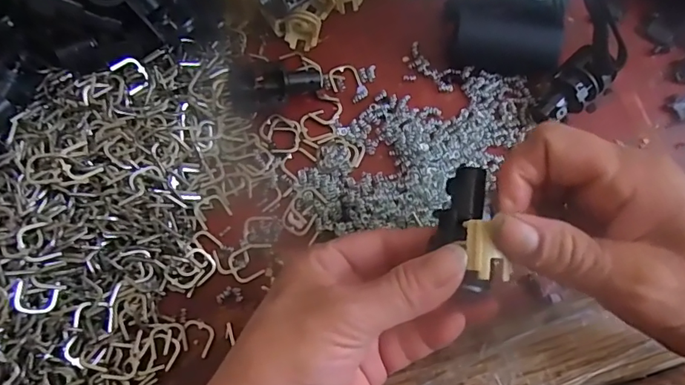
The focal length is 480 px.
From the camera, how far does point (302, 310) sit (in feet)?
0.572

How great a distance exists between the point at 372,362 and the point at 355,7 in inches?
8.84

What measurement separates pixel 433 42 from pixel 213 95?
142 millimetres

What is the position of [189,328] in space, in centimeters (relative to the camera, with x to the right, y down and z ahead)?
(-8.3, 7.4, 26.4)

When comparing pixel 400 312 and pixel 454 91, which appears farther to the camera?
pixel 454 91

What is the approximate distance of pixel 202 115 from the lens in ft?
0.958

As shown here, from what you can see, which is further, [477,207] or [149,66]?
[149,66]

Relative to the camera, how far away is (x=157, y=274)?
26.9 cm

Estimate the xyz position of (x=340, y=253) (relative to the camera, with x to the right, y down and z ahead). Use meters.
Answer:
(-0.001, 0.026, 0.206)

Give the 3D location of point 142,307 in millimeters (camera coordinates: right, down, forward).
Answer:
(-109, 62, 263)

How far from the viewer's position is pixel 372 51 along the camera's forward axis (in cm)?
31.1

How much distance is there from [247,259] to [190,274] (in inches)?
1.26

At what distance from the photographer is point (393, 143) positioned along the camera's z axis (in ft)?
0.948

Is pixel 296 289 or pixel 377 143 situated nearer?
pixel 296 289

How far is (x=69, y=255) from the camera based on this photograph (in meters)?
0.244

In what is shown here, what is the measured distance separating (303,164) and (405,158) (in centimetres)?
6.0

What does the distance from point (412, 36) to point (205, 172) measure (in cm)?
15.6

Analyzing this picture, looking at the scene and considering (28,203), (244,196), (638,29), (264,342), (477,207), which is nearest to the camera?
(264,342)

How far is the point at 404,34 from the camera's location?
313mm

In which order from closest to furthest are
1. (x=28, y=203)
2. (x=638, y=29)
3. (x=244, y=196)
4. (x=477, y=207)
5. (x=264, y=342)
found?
(x=264, y=342), (x=477, y=207), (x=28, y=203), (x=244, y=196), (x=638, y=29)

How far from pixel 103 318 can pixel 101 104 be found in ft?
0.388

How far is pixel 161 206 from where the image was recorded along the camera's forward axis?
264 mm

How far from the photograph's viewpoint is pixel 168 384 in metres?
0.256
